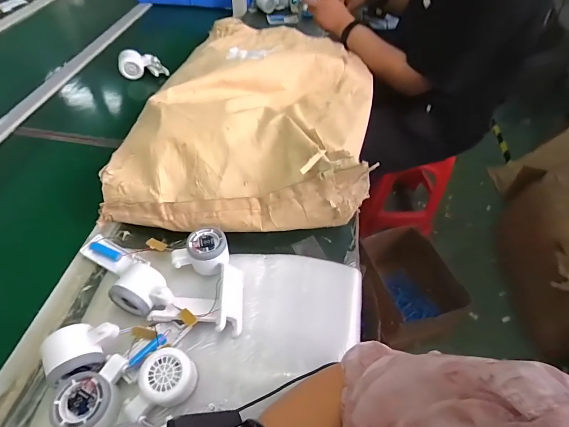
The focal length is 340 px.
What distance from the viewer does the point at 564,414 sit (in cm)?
17.2

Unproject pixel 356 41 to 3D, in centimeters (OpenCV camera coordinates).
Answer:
(22.1, -52.9, 104.0)

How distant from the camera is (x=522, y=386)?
0.185m

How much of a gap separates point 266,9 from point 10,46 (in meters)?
0.871

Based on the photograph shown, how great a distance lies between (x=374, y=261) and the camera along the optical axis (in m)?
1.348

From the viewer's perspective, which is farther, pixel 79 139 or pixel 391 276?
pixel 391 276

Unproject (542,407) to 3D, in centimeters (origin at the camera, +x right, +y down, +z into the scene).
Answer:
(13.4, 10.1, 17.6)

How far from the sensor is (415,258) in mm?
1242

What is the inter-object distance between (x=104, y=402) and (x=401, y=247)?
3.636 ft

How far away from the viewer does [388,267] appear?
4.319 ft

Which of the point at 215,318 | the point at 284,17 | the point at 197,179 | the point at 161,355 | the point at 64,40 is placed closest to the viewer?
the point at 161,355

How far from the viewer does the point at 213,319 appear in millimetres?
445

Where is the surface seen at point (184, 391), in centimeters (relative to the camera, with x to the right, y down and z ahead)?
(-11.0, 19.7, 37.3)

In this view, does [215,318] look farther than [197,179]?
No

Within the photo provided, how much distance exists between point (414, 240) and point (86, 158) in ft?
3.419

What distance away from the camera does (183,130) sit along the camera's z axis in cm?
57.2

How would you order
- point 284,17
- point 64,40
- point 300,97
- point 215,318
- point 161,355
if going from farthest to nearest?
point 64,40, point 284,17, point 300,97, point 215,318, point 161,355

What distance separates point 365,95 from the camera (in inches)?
31.13

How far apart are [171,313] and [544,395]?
1.313 feet

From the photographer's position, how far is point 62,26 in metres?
1.236

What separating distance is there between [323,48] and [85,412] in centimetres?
94.5

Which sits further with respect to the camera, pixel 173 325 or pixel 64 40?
pixel 64 40

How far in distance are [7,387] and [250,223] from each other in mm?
366
